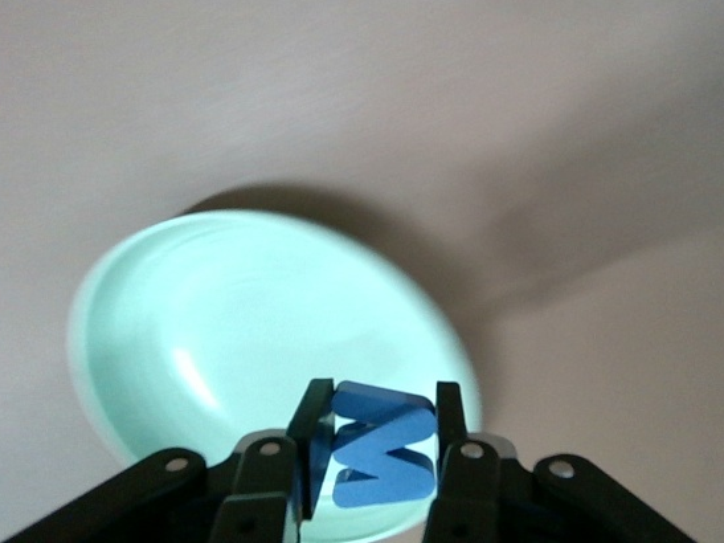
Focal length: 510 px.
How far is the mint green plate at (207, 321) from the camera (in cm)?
25.8
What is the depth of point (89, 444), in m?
0.316
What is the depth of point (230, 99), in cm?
22.0
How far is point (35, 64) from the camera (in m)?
0.226
